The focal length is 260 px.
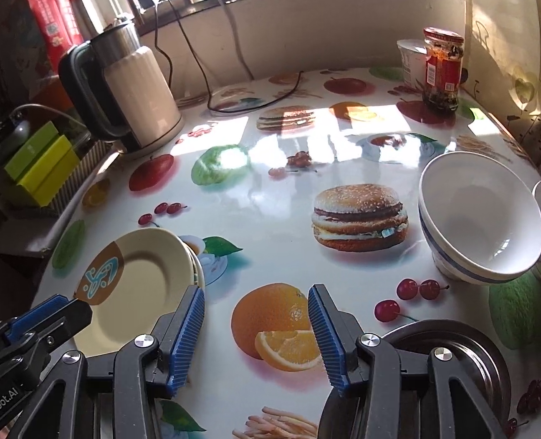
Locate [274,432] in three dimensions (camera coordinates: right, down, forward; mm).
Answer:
(5, 148, 133)

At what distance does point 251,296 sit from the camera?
207 mm

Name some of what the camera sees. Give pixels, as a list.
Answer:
- steel bowl (463, 353)

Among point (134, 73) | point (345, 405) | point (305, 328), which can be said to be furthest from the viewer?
point (134, 73)

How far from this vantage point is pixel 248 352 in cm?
17.6

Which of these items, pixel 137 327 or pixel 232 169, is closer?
pixel 137 327

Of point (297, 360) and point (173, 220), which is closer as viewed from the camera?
point (297, 360)

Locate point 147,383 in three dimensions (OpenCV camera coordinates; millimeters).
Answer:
(-34, 47, 56)

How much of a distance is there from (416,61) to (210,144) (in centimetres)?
38.1

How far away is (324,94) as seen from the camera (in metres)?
0.409

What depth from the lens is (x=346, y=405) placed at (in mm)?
112

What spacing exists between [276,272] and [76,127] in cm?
58.6

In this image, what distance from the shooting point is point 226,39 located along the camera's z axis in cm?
48.5

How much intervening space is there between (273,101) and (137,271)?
0.356 m

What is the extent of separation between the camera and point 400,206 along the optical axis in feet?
0.757

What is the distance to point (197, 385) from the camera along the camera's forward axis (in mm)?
164

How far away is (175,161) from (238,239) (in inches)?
7.64

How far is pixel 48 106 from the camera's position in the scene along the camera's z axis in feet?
1.235
